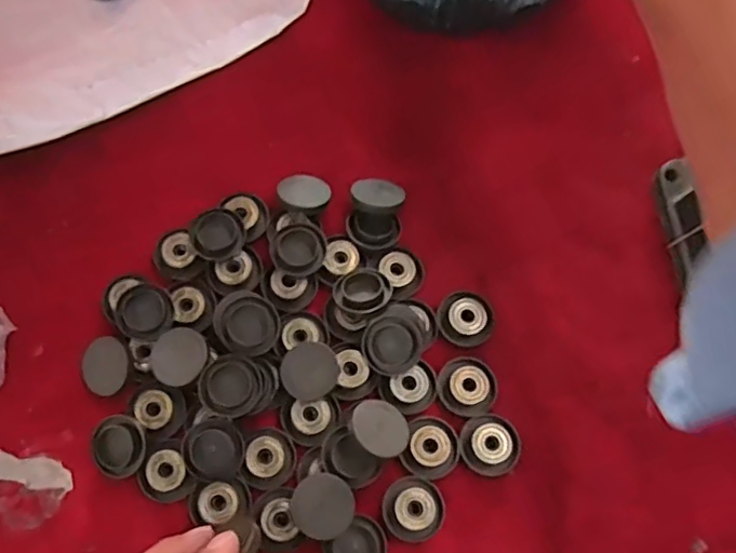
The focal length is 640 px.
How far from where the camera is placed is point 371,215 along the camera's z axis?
39.2 cm

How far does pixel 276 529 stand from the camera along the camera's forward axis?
328 mm

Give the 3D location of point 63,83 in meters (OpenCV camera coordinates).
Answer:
(-0.191, -0.121, 0.396)

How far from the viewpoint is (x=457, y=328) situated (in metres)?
0.379

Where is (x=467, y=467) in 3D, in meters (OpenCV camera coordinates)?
(0.054, 0.106, 0.355)

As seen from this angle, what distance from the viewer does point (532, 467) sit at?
362 mm

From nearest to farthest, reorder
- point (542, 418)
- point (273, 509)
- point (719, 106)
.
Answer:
1. point (719, 106)
2. point (273, 509)
3. point (542, 418)

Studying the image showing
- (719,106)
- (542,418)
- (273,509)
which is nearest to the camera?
(719,106)

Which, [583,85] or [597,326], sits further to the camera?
[583,85]

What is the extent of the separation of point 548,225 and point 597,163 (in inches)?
2.17

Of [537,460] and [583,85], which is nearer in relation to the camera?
[537,460]

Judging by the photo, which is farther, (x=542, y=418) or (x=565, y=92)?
(x=565, y=92)

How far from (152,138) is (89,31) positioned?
89 mm

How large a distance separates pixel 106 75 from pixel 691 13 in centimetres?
32.5

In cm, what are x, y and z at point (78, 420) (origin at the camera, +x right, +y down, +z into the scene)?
(-16.3, 8.1, 34.5)

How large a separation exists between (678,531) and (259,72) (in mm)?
366

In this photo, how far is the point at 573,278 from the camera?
40.9cm

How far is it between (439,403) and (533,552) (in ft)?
0.305

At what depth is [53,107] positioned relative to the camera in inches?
15.24

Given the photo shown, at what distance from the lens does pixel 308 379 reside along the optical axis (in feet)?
1.146

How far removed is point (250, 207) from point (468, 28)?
0.625 ft

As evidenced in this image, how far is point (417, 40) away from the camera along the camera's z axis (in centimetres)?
43.6

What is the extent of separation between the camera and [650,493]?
1.194 ft
